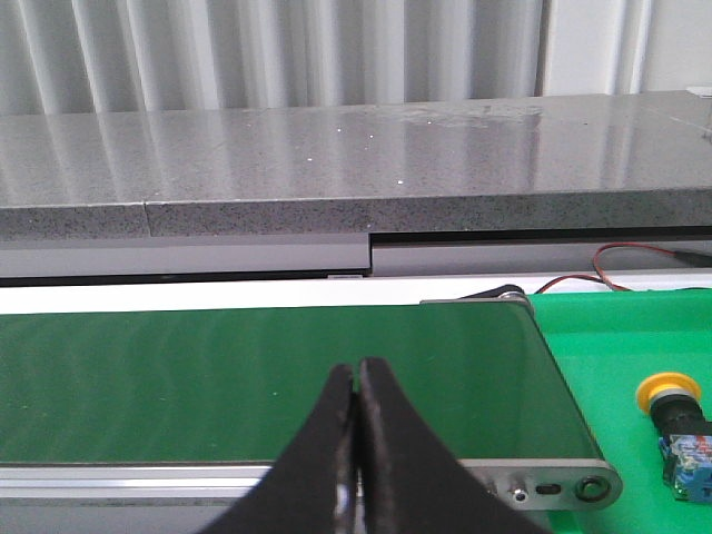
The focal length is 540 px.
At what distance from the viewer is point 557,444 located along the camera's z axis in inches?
10.07

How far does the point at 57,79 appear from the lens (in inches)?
37.97

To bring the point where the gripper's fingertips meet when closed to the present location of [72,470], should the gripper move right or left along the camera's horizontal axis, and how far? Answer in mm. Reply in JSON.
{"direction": "left", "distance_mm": 133}

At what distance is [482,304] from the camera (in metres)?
0.36

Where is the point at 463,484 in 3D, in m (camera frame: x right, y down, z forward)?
(0.013, 0.029, 0.070)

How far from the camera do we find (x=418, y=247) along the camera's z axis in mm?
538

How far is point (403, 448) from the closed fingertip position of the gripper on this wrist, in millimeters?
39

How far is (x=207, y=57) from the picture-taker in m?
0.94

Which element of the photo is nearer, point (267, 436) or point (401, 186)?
point (267, 436)

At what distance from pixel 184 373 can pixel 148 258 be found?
0.877 ft

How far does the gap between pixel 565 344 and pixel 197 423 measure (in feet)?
0.92

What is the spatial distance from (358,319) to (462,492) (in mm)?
290

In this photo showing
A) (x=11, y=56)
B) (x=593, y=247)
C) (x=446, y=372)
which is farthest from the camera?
(x=11, y=56)

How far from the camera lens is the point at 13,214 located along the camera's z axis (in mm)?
527

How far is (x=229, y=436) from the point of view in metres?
0.27

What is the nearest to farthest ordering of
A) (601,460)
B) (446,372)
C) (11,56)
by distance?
(601,460)
(446,372)
(11,56)

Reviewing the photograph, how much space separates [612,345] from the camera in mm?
416

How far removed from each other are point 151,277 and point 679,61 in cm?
88.4

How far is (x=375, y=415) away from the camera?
0.09 metres

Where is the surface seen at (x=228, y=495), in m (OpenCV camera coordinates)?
(-0.061, 0.112, 0.255)

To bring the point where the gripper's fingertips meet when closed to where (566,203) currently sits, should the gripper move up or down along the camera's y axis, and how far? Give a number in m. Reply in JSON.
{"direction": "up", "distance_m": 0.080}

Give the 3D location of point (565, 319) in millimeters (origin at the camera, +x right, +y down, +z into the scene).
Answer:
(162, 51, 432)

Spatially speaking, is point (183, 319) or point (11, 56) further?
point (11, 56)

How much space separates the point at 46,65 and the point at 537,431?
102.4 centimetres

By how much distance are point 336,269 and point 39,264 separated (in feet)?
0.98

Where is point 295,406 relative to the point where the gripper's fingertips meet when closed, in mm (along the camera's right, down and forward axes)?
(-35, 48, 171)

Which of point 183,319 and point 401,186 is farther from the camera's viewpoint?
point 401,186
